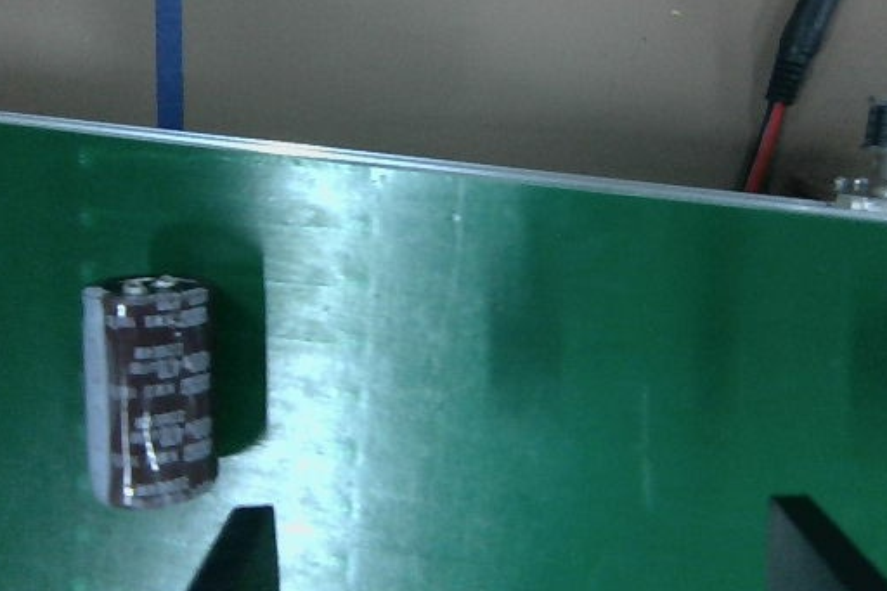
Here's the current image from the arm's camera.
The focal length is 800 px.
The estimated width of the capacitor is one inch.
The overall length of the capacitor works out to two inches.
